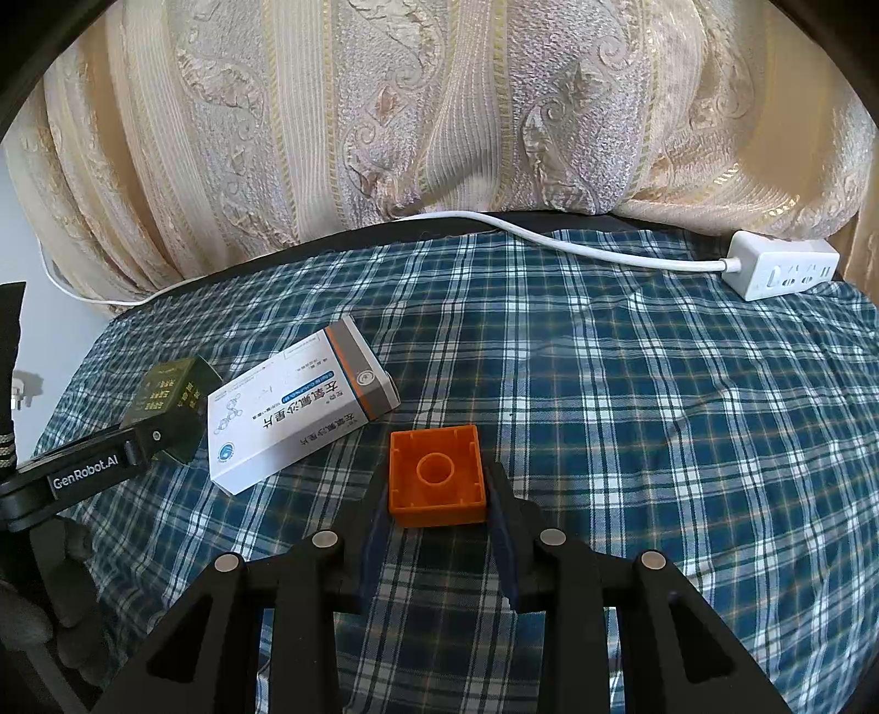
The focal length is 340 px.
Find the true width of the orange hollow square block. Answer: 31 mm
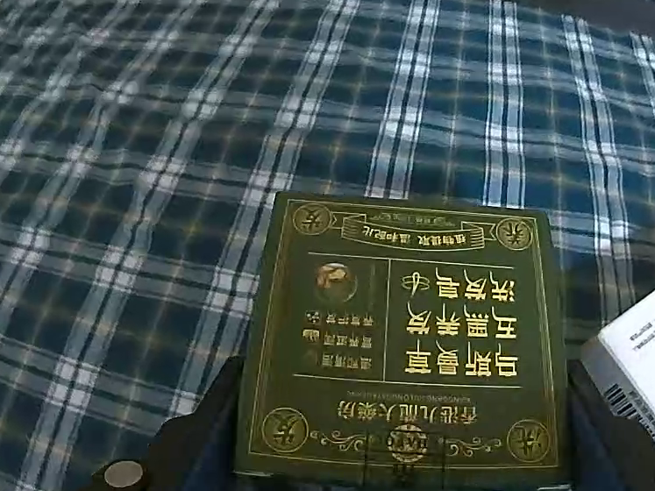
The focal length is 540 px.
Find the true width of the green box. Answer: 64 mm
